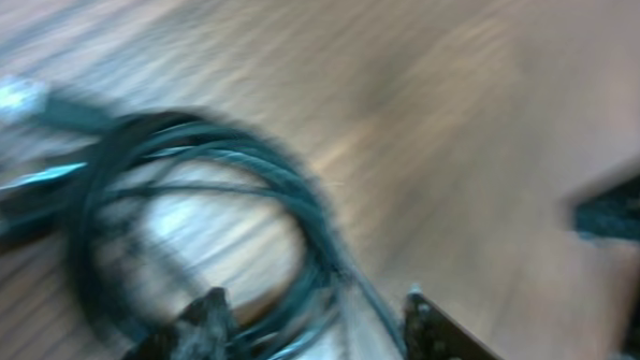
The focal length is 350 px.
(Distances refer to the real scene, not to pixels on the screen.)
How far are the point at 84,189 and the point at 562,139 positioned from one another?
15.24 inches

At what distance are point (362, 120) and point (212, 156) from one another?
0.09m

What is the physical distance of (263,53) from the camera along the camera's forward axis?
0.17m

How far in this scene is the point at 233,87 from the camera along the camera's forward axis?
0.16m

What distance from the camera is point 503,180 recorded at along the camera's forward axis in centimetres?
27.6

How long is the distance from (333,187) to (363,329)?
3.14 inches

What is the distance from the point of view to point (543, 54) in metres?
0.33

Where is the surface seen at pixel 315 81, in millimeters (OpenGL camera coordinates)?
(-3, 53, -189)

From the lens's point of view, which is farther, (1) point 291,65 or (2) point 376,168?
(2) point 376,168

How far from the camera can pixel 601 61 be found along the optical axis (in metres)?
0.41

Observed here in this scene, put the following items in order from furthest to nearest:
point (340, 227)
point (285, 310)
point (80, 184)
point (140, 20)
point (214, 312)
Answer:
point (340, 227), point (285, 310), point (140, 20), point (80, 184), point (214, 312)

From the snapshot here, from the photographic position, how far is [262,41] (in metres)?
0.17

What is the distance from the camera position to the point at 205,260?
0.15m

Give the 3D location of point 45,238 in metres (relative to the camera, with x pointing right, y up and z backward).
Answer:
(-0.096, -0.020, -0.121)

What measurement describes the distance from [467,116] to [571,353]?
0.24 meters

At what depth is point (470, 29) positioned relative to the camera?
0.896 feet

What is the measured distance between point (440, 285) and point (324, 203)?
0.10 m

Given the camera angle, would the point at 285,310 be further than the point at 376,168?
No

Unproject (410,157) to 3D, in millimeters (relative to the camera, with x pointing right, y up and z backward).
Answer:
(58, 14, -223)

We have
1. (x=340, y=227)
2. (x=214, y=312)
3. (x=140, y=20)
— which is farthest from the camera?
(x=340, y=227)

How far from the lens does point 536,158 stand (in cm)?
30.7

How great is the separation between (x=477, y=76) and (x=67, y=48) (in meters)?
0.26
